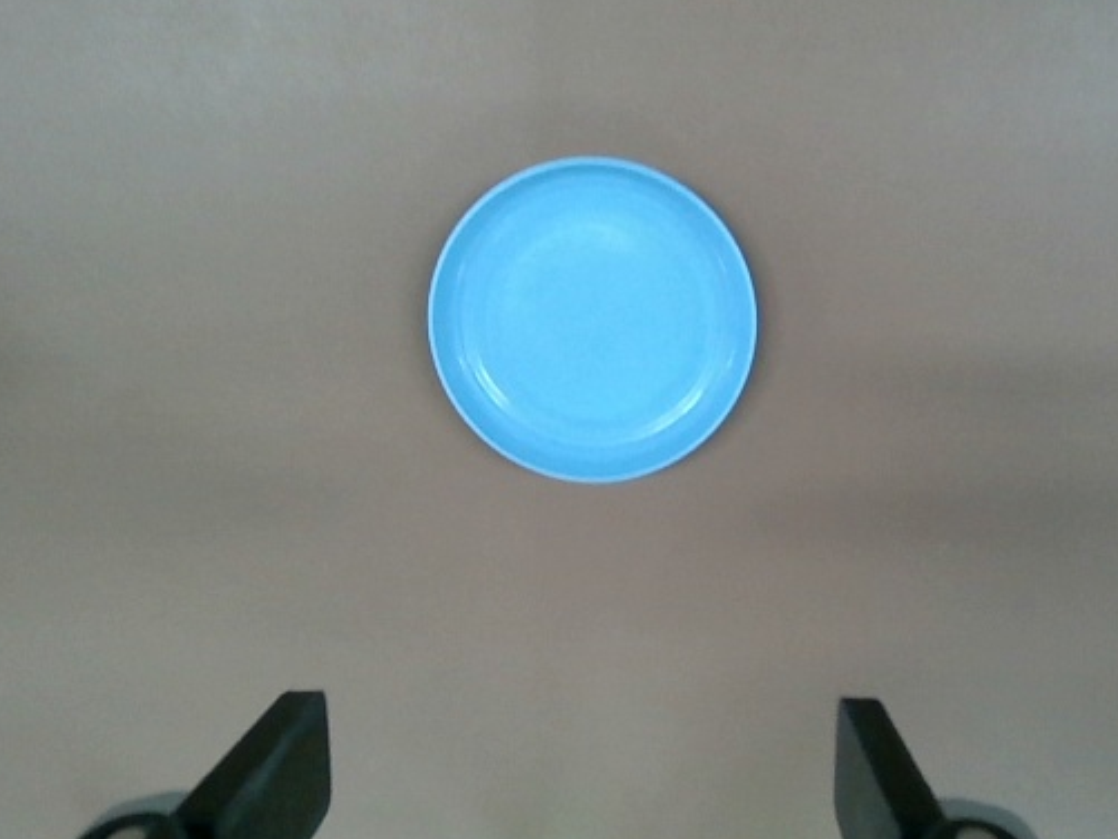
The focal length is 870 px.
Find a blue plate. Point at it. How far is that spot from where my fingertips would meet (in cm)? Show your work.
Where the fingertips would meet: at (591, 715), depth ≈ 16.4 cm
Blue plate: at (590, 295), depth ≈ 53.7 cm
Ahead = object depth - fingertip depth = 53.7 - 16.4 = 37.3 cm
Right of the fingertips ≈ -2.5 cm
Down from the fingertips ≈ -12.5 cm
Straight-line distance = sqrt(ahead^2 + right^2 + down^2) = sqrt(37.3^2 + (-2.5)^2 + (-12.5)^2) = 39.4 cm
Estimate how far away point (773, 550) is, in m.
0.58
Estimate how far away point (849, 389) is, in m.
0.55
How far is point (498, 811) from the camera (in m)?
0.64
